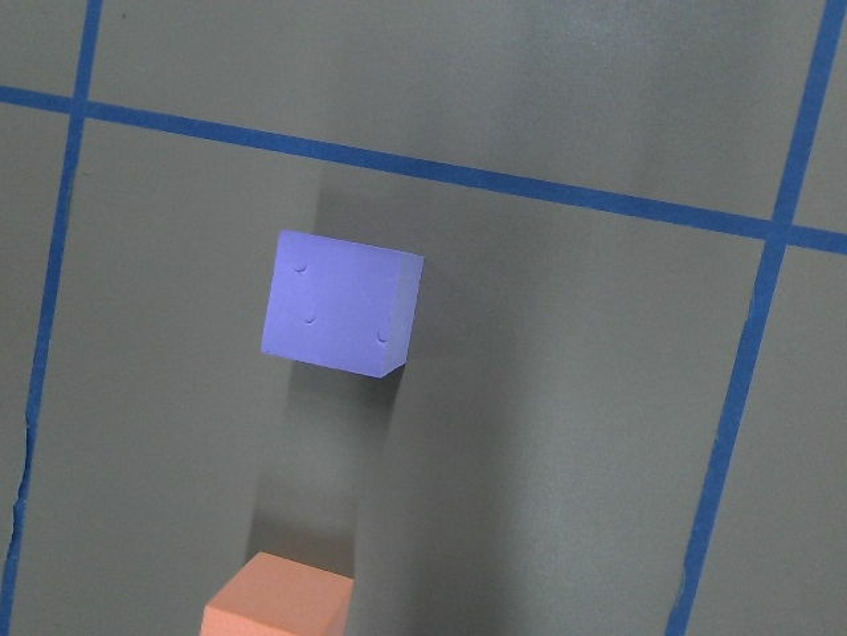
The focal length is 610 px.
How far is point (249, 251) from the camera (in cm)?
35.4
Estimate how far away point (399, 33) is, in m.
0.332
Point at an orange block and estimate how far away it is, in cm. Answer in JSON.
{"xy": [278, 596], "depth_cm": 32.4}
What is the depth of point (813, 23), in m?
0.297
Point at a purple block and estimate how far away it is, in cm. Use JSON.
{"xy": [342, 298], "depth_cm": 28.5}
